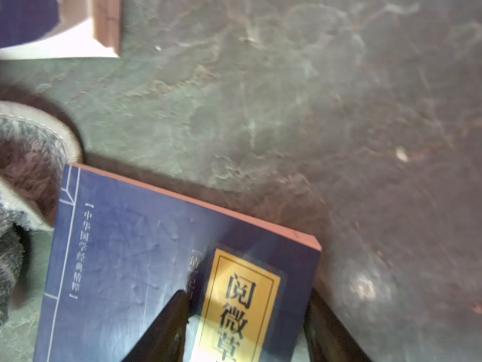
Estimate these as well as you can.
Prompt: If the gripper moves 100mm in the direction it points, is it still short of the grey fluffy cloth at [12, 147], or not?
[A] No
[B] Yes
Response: A

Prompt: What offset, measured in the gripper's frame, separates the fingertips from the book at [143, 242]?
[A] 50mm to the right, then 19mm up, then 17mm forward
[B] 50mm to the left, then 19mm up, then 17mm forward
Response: B

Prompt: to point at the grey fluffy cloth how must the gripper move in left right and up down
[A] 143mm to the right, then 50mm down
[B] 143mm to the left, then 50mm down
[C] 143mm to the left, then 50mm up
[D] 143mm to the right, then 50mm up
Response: C

